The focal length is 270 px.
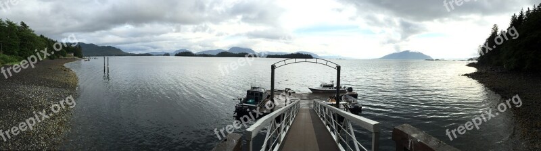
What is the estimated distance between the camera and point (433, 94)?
42.8 metres

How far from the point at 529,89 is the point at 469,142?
28.1 metres

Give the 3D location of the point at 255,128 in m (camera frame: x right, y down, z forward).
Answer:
(-0.22, 0.80, 4.02)

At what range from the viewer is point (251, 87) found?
106 feet

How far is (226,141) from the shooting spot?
3.95 metres

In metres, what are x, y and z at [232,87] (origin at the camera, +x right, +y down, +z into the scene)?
(-7.30, 2.30, 51.72)

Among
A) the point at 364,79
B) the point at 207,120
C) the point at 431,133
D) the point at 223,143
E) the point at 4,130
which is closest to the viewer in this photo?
the point at 223,143

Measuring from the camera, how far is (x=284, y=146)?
7293 millimetres

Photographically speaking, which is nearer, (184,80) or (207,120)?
(207,120)

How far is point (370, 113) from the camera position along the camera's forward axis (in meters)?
28.5

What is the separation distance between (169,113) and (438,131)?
24.8 metres

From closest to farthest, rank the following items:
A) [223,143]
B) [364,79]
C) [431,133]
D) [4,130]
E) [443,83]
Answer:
[223,143], [4,130], [431,133], [443,83], [364,79]

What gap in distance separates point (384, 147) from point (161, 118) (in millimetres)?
19402

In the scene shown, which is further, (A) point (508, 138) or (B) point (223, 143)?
(A) point (508, 138)

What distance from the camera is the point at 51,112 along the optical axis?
72.3 ft

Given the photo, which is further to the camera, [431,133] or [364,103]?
[364,103]

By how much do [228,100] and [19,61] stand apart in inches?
2445

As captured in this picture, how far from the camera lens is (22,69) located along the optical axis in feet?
165

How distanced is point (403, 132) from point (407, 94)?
43163mm

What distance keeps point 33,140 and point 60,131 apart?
2.83 metres

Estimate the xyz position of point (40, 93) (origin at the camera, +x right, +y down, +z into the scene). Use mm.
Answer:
(-24088, 1880, 27891)

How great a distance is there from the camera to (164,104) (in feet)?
104

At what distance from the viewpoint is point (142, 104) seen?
31297mm
